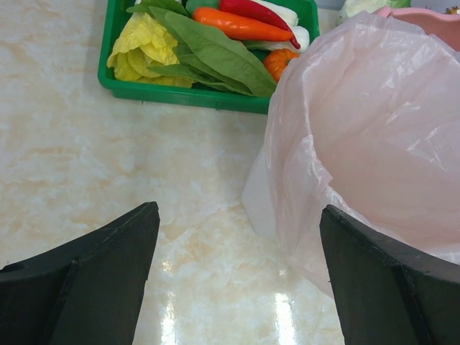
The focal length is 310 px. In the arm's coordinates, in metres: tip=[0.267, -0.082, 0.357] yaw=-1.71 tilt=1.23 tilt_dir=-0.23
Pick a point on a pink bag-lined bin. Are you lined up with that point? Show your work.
Pink bag-lined bin: pixel (394, 136)
Spot straight below the gripper: (180, 260)
Offset right in the image ≈ 0.213 m
Offset up in the image ≈ 0.126 m
Image right, in the arm's axes = (cos(yaw), sin(yaw)) = (cos(-1.71), sin(-1.71)) = (-0.139, -0.990)
Image up, in the arm's axes = (-sin(yaw), cos(yaw)) = (0.990, -0.139)
Move = offset right × image right + offset up × image up = 0.213 × (-0.139, -0.990) + 0.126 × (0.990, -0.139) = (0.095, -0.228) m
Goal = tip + move = (0.267, -0.082) + (0.095, -0.228) = (0.362, -0.310) m
Length of the move = √(0.095² + (-0.228)²) = 0.247 m
Lined up (within 0.02 m)? 0.247 ≥ 0.02, so no
